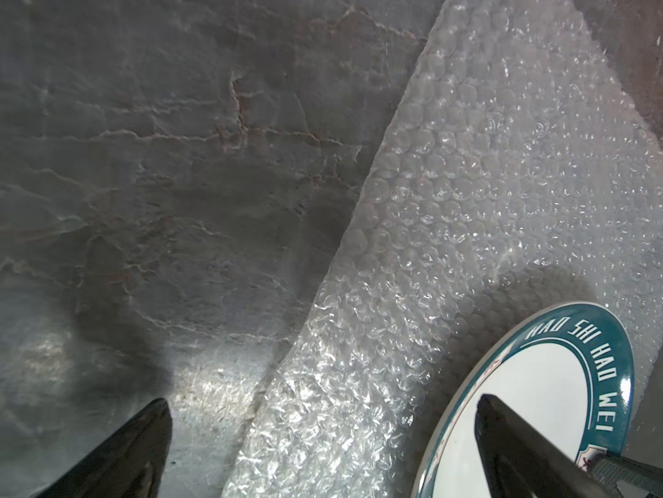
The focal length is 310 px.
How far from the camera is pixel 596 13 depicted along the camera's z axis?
16.5 centimetres

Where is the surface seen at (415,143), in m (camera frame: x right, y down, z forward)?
(0.035, -0.041, 0.130)

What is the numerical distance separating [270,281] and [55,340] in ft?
0.213

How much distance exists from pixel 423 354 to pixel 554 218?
0.105 m

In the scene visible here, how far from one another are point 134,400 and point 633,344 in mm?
328

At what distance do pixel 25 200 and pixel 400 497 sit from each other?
7.61 inches

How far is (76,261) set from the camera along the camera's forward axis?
8.8 centimetres

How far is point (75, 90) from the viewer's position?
0.081 meters

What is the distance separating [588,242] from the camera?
19.5 cm

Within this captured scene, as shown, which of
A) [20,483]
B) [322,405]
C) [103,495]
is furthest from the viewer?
[322,405]

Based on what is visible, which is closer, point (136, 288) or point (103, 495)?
point (103, 495)

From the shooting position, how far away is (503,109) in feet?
0.480

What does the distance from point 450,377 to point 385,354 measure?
4.7 centimetres

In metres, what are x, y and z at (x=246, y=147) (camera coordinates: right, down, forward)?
(-0.028, -0.032, 0.102)

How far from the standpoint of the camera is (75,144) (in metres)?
0.083

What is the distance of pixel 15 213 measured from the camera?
0.080 metres

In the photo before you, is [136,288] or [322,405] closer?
[136,288]

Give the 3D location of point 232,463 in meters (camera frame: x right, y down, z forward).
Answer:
(-0.038, 0.077, 0.118)

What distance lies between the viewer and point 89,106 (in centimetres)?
8.3

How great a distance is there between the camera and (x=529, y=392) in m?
0.180

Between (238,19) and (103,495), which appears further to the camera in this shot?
(238,19)

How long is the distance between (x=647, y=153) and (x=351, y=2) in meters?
0.223

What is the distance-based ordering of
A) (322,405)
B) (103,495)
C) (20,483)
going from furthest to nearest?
(322,405) > (20,483) > (103,495)
